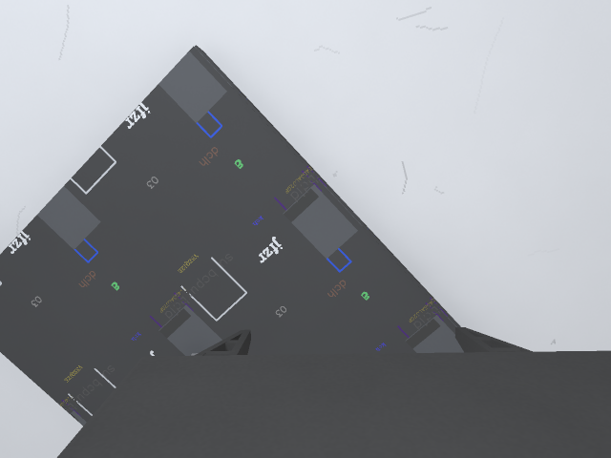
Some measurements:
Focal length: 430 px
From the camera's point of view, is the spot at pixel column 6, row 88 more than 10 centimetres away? yes
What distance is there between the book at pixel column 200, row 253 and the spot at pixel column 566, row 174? 16.0 centimetres
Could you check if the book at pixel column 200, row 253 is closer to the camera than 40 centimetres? yes
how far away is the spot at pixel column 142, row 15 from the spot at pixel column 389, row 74 10.4 centimetres
